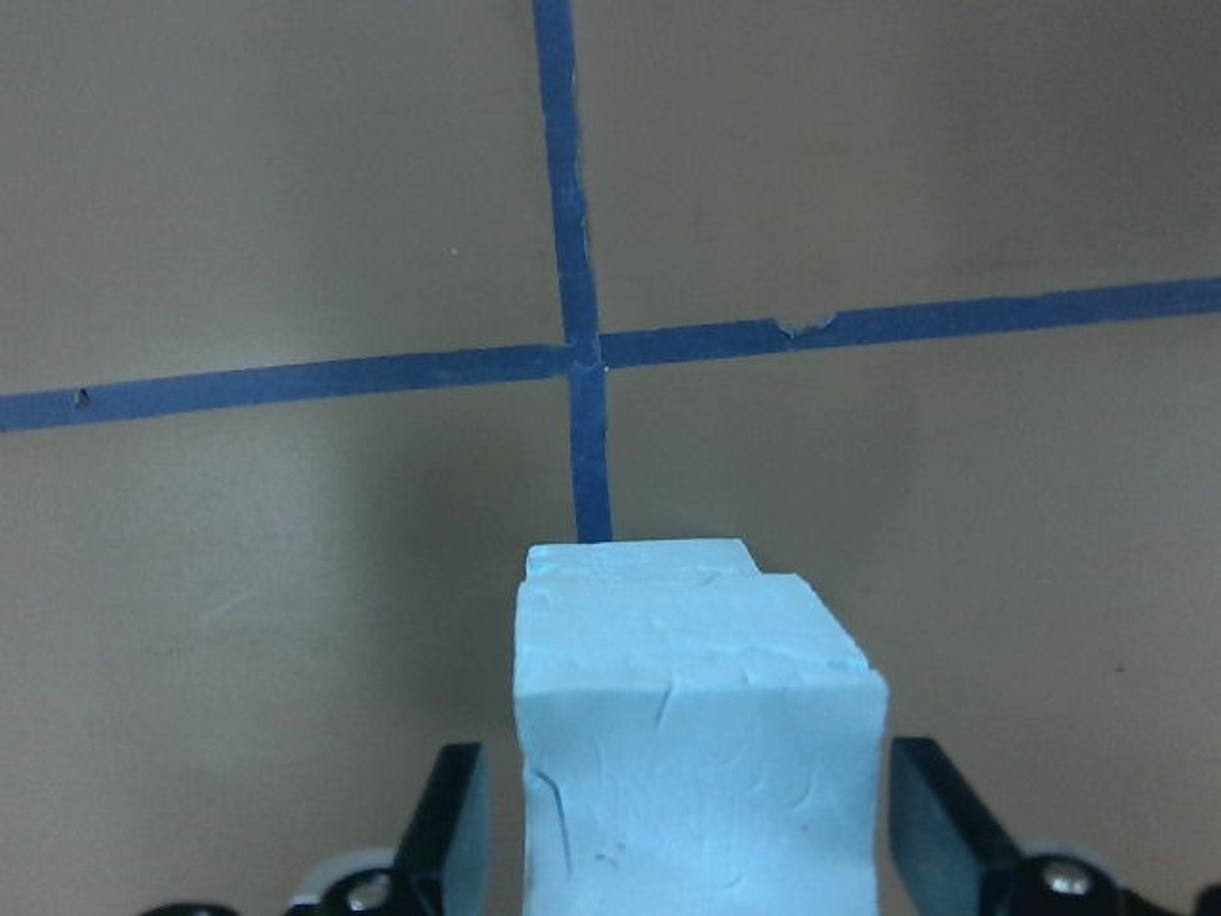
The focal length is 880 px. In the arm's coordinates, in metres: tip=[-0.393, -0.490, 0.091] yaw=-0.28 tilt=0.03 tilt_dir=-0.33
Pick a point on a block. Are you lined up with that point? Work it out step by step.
Block: at (701, 710)
Spot straight below the gripper: (684, 778)
Gap right in the image ≈ 0.001 m
Gap up in the image ≈ 0.019 m
Image right, in the arm's axes = (cos(yaw), sin(yaw)) = (cos(-0.28), sin(-0.28)) = (0.961, -0.276)
Image up, in the arm's axes = (-sin(yaw), cos(yaw)) = (0.276, 0.961)
Move = gap right × image right + gap up × image up = 0.001 × (0.961, -0.276) + 0.019 × (0.276, 0.961) = (0.006, 0.018) m
Target = tip + move = (-0.393, -0.490) + (0.006, 0.018) = (-0.387, -0.472) m
Length of the move = √(0.006² + 0.018²) = 0.019 m
Lined up (within 0.02 m)? 0.019 < 0.02, so yes
